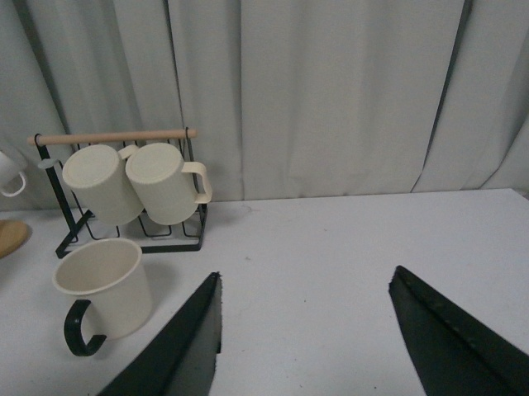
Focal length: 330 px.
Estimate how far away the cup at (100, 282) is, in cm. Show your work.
Real size: about 11.6 cm
Edges: (92, 242), (112, 338)
Size in the image = sqrt((112 - 92)^2 + (338 - 242)^2) = 98 px
Distance from the camera = focal length * real size / size in the image = 330 * 11.6 / 98 = 39.1 cm
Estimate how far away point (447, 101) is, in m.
0.54
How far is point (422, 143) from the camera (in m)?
0.59
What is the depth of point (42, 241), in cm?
56.5
